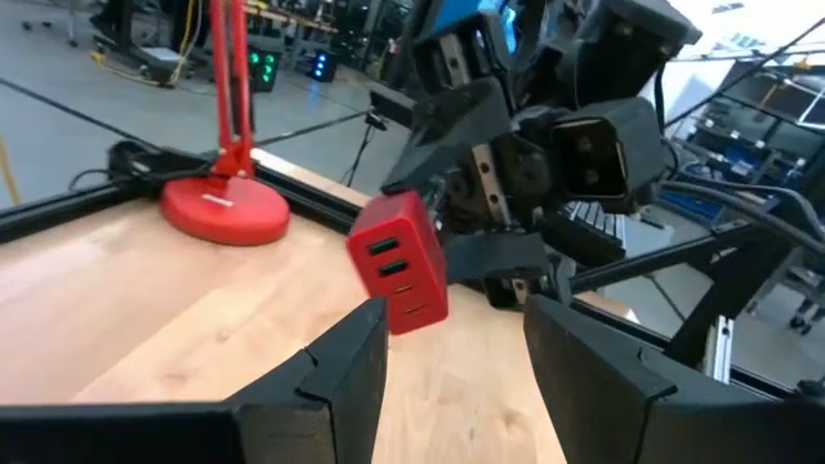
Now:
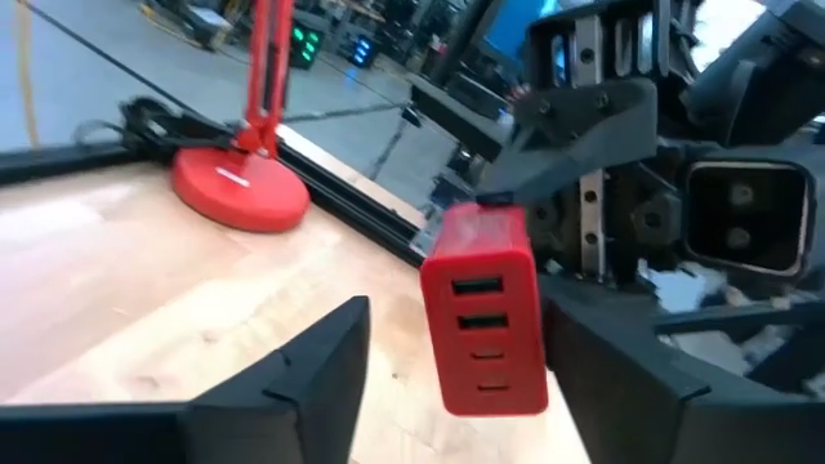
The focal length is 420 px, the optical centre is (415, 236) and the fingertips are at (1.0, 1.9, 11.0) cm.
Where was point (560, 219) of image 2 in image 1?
[471, 189]
